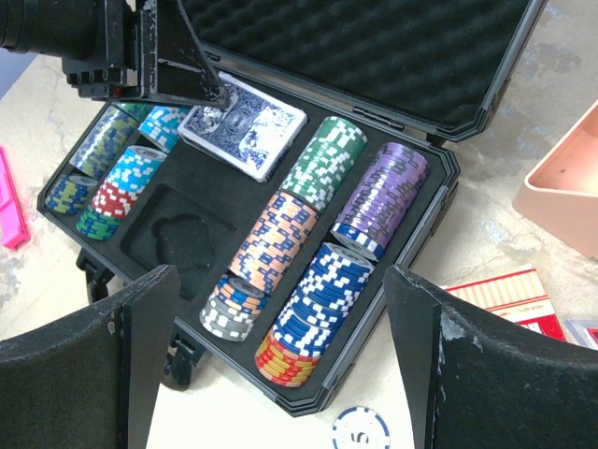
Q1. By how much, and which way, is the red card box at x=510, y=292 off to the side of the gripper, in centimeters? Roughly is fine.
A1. 15 centimeters to the right

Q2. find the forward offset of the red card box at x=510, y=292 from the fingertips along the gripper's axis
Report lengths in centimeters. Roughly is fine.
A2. about 6 centimeters

